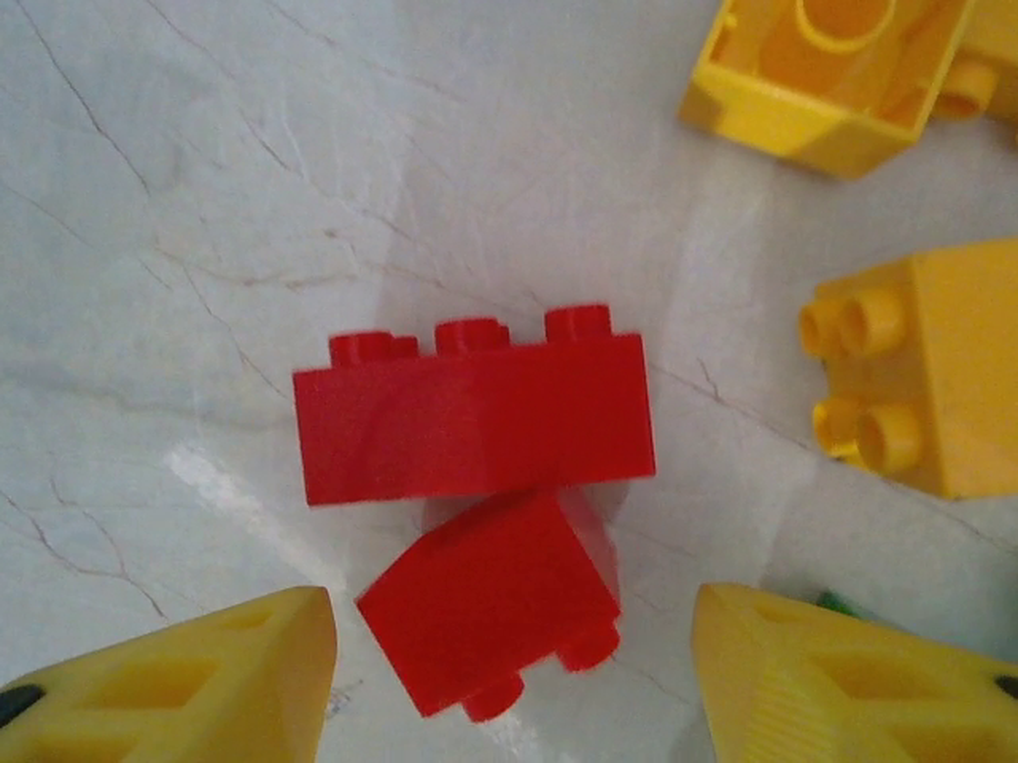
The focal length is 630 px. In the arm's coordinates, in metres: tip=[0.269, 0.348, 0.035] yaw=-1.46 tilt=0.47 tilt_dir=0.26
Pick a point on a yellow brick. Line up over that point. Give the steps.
Yellow brick: pixel (910, 334)
Spot straight below the gripper: (511, 619)
Offset right in the image ~ 0.052 m
Offset up in the image ~ 0.041 m
Image right, in the arm's axes = (cos(yaw), sin(yaw)) = (cos(-1.46), sin(-1.46)) = (0.111, -0.994)
Image up, in the arm's axes = (-sin(yaw), cos(yaw)) = (0.994, 0.111)
Move = offset right * image right + offset up * image up = 0.052 * (0.111, -0.994) + 0.041 * (0.994, 0.111) = (0.047, -0.047) m
Target = tip + move = (0.269, 0.348) + (0.047, -0.047) = (0.316, 0.301) m
Distance to move = sqrt(0.047**2 + (-0.047)**2) = 0.066 m
Lined up already (within 0.02 m)? 0.066 >= 0.02, so no
